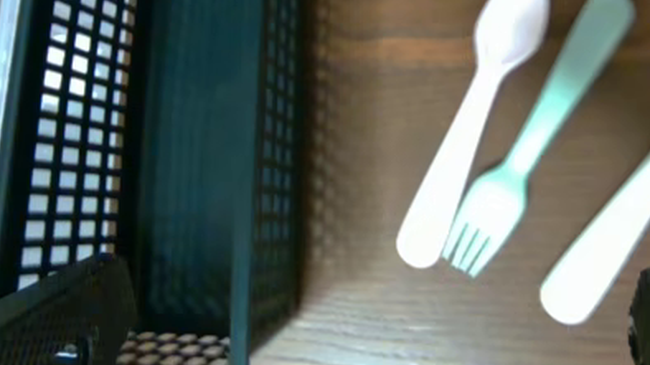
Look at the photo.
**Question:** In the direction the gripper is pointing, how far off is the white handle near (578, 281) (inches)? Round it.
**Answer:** 5in

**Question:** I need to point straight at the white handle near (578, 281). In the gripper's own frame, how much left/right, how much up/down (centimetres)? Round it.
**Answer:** right by 9cm, then down by 11cm

